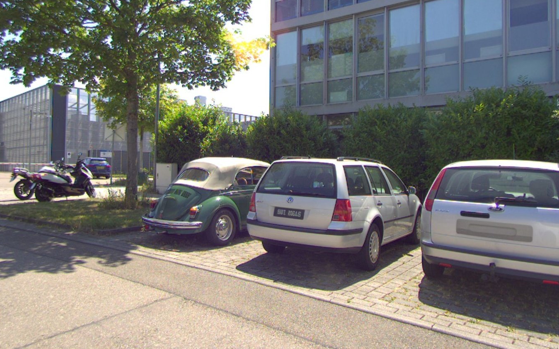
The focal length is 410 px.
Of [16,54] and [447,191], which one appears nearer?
[447,191]

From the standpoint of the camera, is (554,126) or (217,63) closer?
(554,126)

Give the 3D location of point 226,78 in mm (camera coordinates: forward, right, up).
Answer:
(12556, -1660, 2901)

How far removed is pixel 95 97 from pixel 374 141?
14.7m

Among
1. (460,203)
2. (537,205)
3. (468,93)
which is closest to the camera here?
(537,205)

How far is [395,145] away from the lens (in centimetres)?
1145

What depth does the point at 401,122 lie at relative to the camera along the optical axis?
11385 mm

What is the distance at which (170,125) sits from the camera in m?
14.7

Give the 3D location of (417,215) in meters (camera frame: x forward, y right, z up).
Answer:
(4.98, 1.60, -0.46)

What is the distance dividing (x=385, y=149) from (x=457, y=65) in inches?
183

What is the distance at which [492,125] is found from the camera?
31.9 feet

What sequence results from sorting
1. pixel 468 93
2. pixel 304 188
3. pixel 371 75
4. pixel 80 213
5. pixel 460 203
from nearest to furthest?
pixel 460 203 < pixel 304 188 < pixel 80 213 < pixel 468 93 < pixel 371 75

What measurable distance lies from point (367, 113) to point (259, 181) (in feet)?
24.1

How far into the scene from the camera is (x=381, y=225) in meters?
6.11

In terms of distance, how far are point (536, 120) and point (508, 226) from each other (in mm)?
6144

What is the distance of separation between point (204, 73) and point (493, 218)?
871cm

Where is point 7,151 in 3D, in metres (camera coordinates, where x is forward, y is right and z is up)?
(47.98, -34.09, 2.69)

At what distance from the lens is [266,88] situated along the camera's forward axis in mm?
17695

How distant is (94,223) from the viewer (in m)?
7.28

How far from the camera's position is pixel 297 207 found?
5531mm

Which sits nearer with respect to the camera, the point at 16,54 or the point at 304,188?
the point at 304,188

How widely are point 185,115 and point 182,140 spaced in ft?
3.72

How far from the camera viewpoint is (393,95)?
14.8 m
